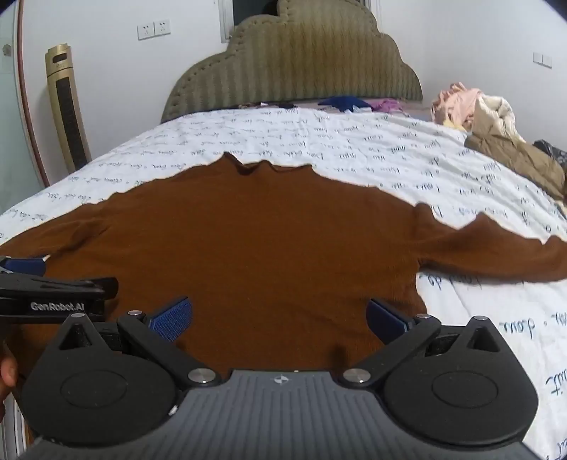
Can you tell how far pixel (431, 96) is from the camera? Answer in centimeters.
Its depth is about 186.9 cm.
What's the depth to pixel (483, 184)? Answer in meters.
Roughly 0.353 m.
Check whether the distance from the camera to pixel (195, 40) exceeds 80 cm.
yes
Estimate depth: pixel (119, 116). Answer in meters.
About 1.063 m from the camera.
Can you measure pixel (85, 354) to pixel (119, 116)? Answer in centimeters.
Straight line: 142.4 cm.
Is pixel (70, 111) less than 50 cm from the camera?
no
